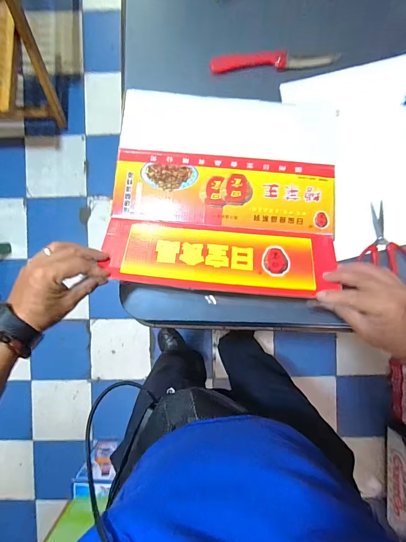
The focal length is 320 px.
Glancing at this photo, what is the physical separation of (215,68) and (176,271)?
1.108 feet

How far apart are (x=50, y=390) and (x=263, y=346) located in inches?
34.40

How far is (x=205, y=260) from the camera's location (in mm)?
447

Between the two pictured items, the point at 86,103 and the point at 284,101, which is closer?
the point at 284,101

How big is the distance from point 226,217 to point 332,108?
24.8 cm

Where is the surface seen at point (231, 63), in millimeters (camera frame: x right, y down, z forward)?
(45, -332, 508)

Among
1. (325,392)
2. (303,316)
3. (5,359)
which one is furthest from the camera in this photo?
(325,392)

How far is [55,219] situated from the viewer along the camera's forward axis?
129.4 cm

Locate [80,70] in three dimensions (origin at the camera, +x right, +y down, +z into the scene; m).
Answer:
(-0.490, -0.799, 1.270)

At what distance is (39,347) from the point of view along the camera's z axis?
1.245 metres

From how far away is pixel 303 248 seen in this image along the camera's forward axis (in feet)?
1.515

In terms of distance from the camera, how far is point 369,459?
130.1cm

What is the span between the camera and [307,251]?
458 mm

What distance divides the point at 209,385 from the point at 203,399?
80.9 cm

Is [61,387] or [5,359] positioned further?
[61,387]

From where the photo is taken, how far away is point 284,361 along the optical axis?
1.271 metres

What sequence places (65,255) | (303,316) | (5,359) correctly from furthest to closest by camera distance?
(303,316), (65,255), (5,359)

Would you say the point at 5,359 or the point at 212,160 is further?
the point at 212,160

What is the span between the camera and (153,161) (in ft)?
1.586

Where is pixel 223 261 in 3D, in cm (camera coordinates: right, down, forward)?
(2.9, -1.4, 44.9)

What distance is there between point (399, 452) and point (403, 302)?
107.6cm

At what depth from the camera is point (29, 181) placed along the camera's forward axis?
1.266 m

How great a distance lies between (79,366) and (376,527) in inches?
48.28
